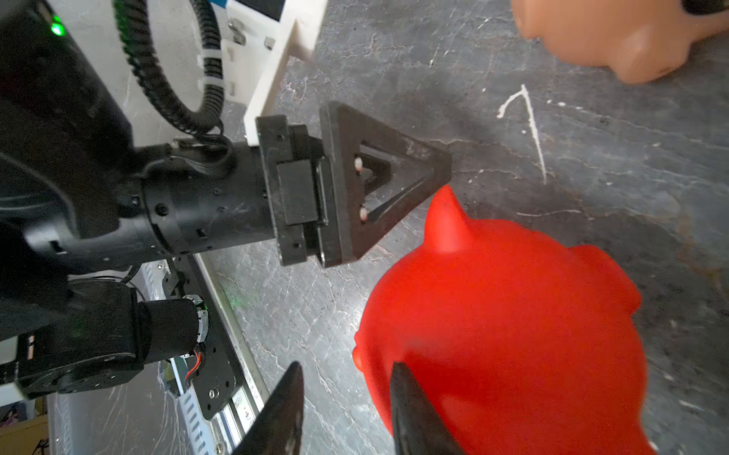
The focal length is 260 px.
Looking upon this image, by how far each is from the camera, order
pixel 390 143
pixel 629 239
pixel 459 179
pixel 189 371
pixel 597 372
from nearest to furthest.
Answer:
pixel 597 372 < pixel 390 143 < pixel 629 239 < pixel 459 179 < pixel 189 371

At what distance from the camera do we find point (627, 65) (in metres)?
0.12

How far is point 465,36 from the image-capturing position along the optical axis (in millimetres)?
206

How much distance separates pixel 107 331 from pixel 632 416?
351 mm

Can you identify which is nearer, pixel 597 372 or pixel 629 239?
pixel 597 372

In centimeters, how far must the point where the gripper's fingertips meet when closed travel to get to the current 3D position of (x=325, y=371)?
15.3

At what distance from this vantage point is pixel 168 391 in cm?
33.5

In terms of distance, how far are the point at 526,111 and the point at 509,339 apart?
0.16m

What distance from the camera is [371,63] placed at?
9.81 inches

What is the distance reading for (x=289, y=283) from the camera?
26.4 cm

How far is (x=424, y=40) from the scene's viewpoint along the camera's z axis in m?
0.22

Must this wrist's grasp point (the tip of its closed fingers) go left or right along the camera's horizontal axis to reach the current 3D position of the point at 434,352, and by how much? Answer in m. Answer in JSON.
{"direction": "right", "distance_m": 0.028}

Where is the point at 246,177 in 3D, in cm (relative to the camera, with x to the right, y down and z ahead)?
(-5.1, -2.3, 12.6)

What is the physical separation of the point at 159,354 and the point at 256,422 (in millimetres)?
286

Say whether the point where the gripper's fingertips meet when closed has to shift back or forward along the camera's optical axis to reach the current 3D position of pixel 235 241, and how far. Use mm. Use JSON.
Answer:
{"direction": "forward", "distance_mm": 39}

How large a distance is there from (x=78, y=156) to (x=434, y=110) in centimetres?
21.5

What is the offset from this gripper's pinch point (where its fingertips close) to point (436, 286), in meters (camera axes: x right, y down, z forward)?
(0.032, -0.030, 0.002)

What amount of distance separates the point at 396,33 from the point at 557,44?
145 millimetres

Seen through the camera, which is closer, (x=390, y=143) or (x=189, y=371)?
(x=390, y=143)

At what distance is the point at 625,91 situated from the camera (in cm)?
15.3

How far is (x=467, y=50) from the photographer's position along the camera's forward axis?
204 millimetres

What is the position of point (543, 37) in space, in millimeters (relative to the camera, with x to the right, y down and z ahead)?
(106, -98, 141)

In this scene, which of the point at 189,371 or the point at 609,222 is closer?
the point at 609,222

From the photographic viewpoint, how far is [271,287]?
277 mm

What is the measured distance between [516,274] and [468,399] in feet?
0.14

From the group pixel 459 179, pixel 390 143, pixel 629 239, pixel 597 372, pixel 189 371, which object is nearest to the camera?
pixel 597 372

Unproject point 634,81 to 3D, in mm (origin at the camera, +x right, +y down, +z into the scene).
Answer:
(142, -68, 128)
